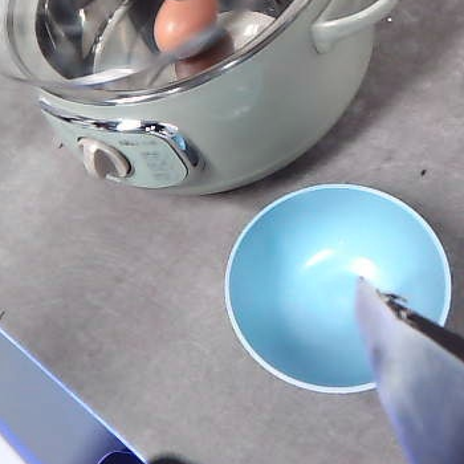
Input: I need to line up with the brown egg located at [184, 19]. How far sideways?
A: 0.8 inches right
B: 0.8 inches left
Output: A
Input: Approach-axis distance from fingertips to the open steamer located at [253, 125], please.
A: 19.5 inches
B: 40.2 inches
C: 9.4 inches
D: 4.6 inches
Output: C
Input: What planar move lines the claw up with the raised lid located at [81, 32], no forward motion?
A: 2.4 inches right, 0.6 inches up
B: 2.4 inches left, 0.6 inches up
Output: B
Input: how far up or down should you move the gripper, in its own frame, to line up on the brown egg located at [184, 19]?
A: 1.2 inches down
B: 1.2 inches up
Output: B
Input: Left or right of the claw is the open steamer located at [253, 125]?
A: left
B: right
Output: B
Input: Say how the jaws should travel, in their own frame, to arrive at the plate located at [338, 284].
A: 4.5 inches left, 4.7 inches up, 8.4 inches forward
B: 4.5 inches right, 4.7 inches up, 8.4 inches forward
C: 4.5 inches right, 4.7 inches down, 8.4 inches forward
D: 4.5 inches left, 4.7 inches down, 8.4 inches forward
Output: C
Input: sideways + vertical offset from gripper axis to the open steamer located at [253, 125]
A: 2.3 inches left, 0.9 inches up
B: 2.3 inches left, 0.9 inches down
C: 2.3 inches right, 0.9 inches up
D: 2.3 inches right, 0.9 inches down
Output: D
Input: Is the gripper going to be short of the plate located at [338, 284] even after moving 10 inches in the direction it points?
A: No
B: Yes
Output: A
